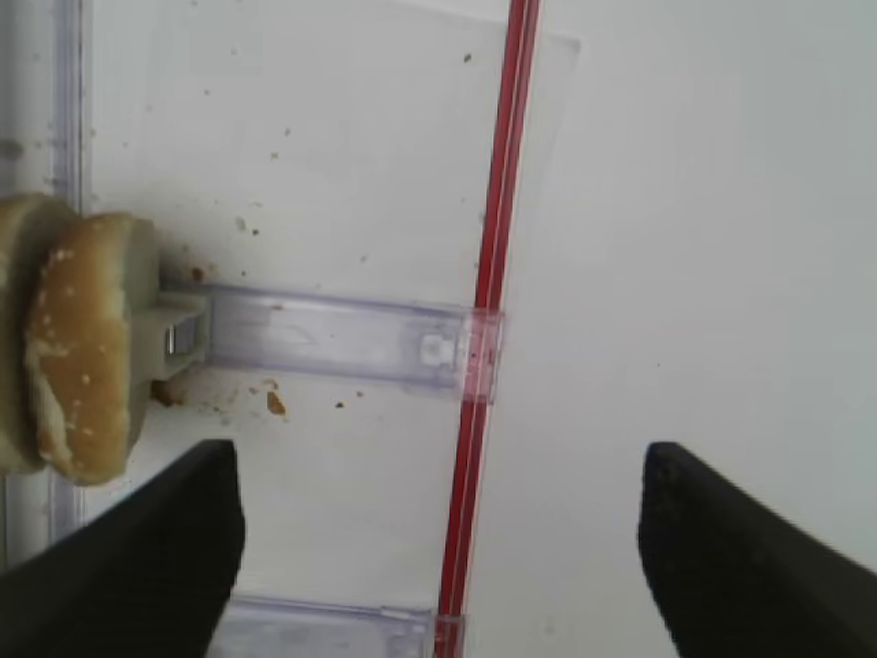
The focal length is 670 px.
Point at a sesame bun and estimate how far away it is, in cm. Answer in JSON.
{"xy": [99, 280], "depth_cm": 18.5}
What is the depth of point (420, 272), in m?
0.26
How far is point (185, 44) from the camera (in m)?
0.25
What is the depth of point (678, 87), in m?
0.25
